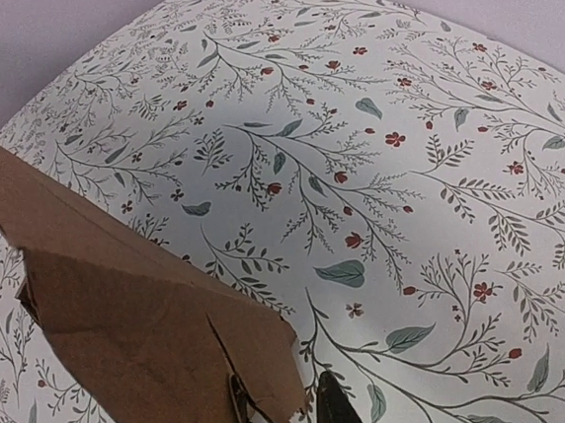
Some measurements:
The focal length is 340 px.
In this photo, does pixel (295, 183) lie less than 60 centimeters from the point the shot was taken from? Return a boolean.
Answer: True
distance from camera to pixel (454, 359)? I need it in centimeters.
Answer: Approx. 17.4 centimeters
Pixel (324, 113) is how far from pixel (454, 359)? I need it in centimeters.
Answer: Approx. 23.1 centimeters
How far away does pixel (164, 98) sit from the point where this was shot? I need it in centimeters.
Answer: Approx. 37.5 centimeters
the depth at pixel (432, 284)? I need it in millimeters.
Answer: Approx. 202 millimeters
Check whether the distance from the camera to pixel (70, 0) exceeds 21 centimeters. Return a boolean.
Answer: True
